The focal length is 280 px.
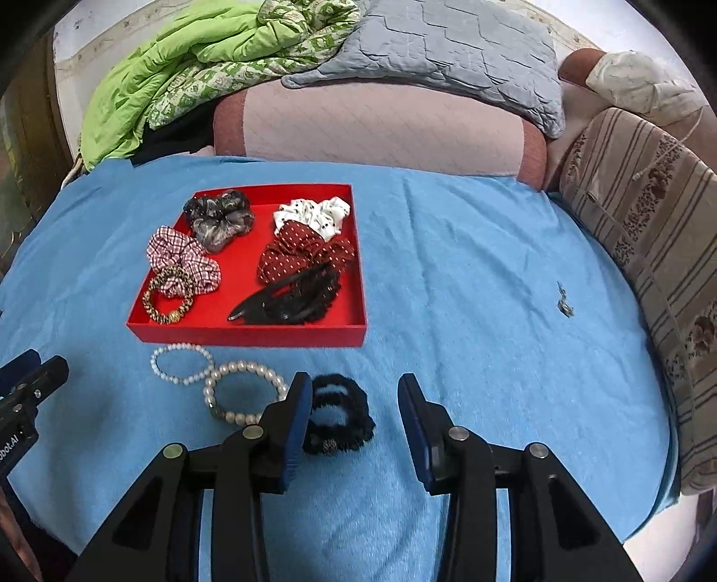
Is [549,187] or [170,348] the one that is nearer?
[170,348]

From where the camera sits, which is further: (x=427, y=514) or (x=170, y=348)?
(x=170, y=348)

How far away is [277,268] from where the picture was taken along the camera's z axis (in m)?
0.261

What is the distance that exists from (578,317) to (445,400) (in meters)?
0.252

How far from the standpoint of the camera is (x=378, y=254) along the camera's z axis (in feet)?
1.080

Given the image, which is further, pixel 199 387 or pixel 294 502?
pixel 199 387

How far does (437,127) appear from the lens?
462mm

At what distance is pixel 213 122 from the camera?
47.2cm

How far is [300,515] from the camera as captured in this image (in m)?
0.155

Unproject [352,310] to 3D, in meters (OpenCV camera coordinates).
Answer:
(-0.001, 0.001, 0.271)

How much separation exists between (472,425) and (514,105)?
662mm

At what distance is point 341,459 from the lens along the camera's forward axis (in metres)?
0.187

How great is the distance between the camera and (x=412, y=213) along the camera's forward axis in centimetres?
39.0

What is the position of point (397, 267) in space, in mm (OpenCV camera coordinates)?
(51, -49, 318)

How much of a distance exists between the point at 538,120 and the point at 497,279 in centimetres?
51.2

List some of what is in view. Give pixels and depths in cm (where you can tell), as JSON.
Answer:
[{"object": "red tray", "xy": [251, 334], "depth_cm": 22.3}, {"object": "thin pearl bracelet", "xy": [181, 363]}, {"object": "larger pearl bracelet", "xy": [242, 390]}, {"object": "striped cushion", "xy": [650, 251]}, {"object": "black hair tie", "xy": [340, 413]}]

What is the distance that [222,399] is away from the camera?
206 mm

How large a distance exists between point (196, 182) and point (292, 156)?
20.9 centimetres
